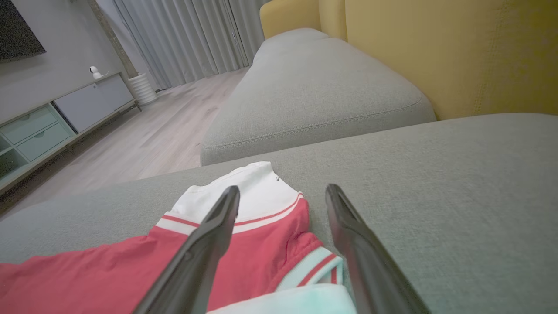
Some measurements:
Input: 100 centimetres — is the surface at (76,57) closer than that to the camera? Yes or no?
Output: no
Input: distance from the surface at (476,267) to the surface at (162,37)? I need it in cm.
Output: It's about 408.8 centimetres.
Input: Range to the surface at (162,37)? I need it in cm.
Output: 311.7 centimetres, roughly.
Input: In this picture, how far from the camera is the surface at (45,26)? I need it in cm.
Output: 198.2 centimetres.
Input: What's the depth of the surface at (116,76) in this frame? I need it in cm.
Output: Approximately 236.0 centimetres.
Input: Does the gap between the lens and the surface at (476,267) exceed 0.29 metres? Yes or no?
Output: no
